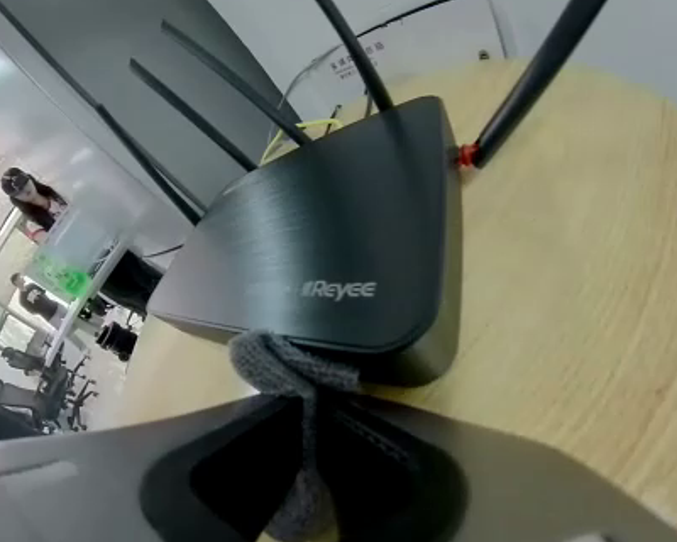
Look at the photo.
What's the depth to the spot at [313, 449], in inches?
The spot at [313, 449] sits about 4.0 inches away.
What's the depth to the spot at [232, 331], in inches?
The spot at [232, 331] sits about 4.4 inches away.
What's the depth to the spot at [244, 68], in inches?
The spot at [244, 68] sits about 20.7 inches away.
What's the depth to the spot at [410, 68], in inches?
The spot at [410, 68] sits about 12.0 inches away.
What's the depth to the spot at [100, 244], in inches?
The spot at [100, 244] sits about 29.2 inches away.
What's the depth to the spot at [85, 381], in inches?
The spot at [85, 381] sits about 86.5 inches away.
